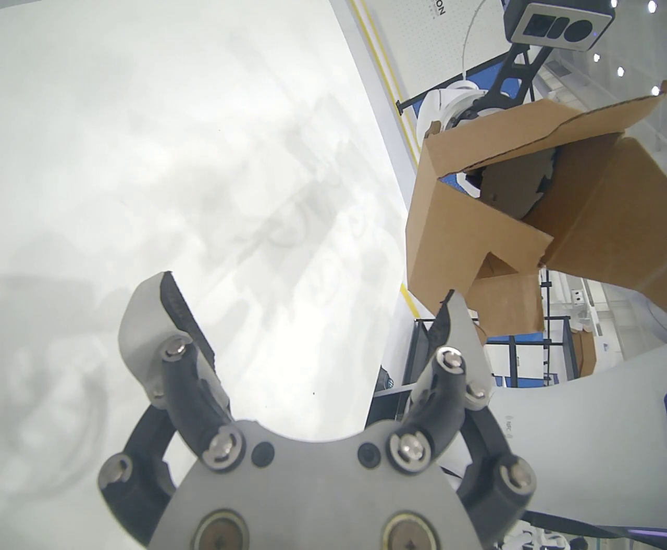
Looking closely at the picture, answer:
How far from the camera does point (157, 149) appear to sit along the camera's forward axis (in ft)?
0.647

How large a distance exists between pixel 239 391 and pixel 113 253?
0.159m

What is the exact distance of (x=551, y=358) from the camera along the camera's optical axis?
3.032m

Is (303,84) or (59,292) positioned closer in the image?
(59,292)

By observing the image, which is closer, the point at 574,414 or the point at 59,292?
the point at 59,292

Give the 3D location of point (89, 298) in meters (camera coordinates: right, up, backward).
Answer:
(-0.150, -0.012, -0.155)

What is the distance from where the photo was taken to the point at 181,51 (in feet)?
0.713

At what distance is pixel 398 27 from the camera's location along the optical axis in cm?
211.4

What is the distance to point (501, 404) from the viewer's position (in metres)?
0.452

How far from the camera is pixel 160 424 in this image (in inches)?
2.91

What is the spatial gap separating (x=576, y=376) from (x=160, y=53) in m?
2.200

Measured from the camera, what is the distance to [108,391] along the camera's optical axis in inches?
6.20

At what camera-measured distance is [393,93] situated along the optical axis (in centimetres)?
249.9

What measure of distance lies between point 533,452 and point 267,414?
0.437 m

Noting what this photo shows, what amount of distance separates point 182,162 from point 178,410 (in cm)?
22.1

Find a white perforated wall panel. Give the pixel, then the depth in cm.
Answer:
(432,49), 211.8 cm

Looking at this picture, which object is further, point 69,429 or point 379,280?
point 379,280

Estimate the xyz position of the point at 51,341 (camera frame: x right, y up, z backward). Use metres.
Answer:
(-0.160, -0.037, -0.138)
